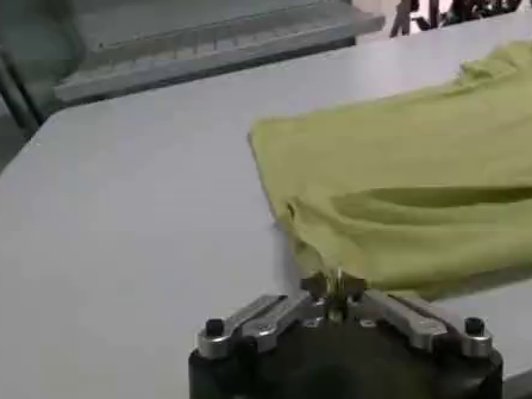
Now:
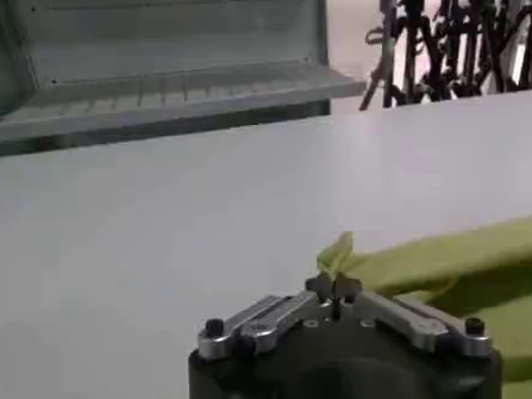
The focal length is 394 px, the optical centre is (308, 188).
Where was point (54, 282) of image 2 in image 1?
[115, 186]
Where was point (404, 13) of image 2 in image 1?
out of view
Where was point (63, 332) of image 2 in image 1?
[124, 212]
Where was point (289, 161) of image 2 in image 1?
[294, 91]
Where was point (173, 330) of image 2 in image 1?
[195, 207]
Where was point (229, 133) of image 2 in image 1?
[246, 74]
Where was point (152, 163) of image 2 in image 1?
[183, 103]
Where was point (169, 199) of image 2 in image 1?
[195, 127]
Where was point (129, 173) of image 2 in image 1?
[165, 112]
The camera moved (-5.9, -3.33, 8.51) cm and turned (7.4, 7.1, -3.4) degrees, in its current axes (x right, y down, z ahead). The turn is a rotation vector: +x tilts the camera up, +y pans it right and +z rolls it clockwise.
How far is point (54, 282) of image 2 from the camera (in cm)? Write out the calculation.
Match in image 1: (115, 186)
Lens distortion: small
Without the rotation = (115, 186) rotated by (-7.4, -7.1, 3.4) degrees = (48, 225)
Shift in y = 225 - 282 = -57 px
Pixels from centre = 225 - 188 = 37 px
Depth = (focal length * move down - pixels from centre * move ahead) / shift = (394 * (-3.33) - 37 * 8.51) / (-57) = (-1312.02 - 314.87) / (-57) = -1626.89 / (-57) = 28.5 cm
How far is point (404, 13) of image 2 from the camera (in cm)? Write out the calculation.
Match in image 1: out of view, so can't triangulate
Estimated depth: about 124.1 cm
